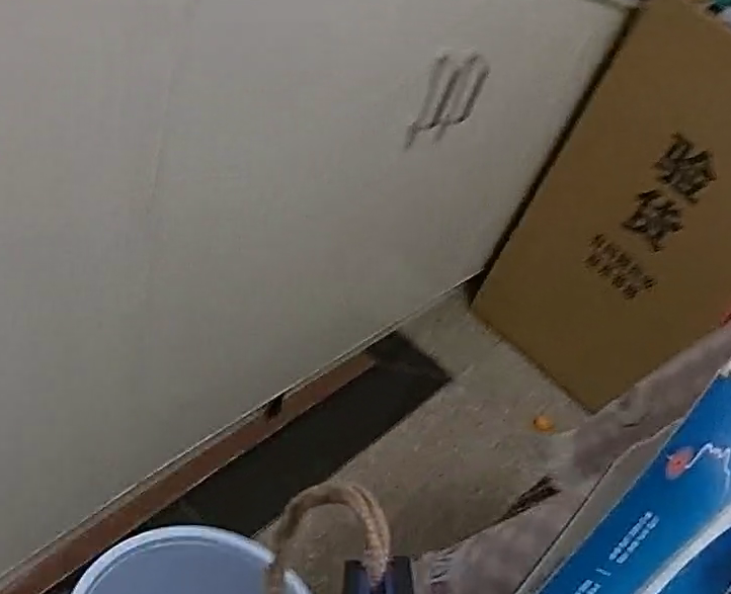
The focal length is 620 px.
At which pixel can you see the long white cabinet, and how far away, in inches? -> (10, 202), 14.3 inches
